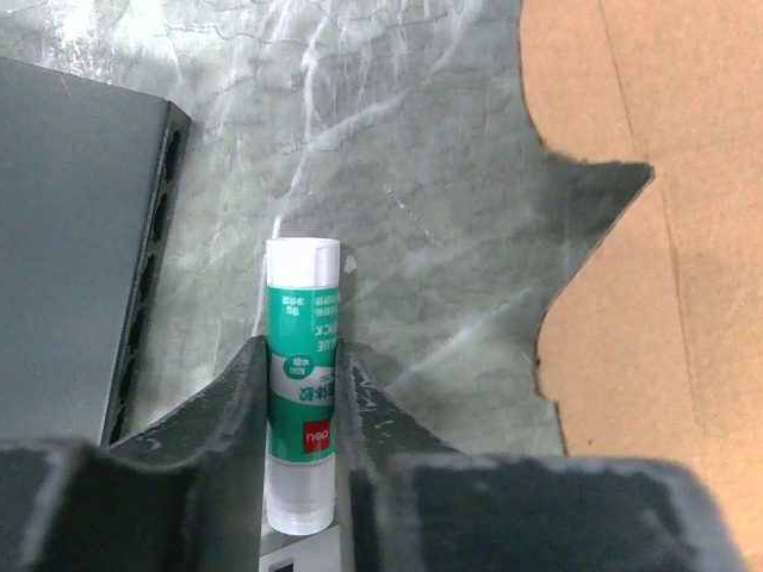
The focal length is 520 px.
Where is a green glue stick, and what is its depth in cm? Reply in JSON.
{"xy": [302, 259], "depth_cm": 13.0}
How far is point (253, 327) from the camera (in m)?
0.152
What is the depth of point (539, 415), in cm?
16.0
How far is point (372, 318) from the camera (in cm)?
15.3
